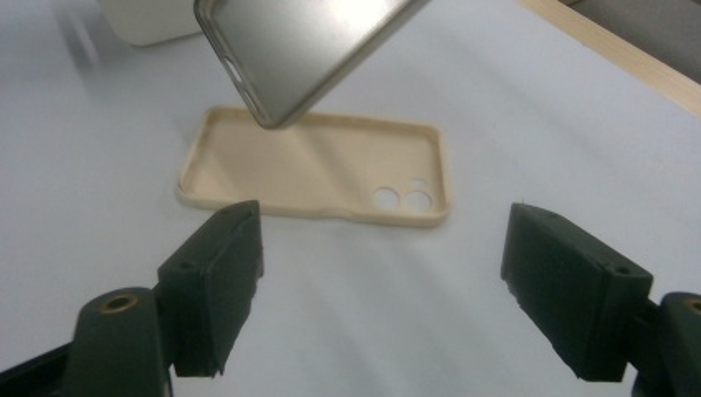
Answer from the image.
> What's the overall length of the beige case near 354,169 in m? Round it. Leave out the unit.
0.17
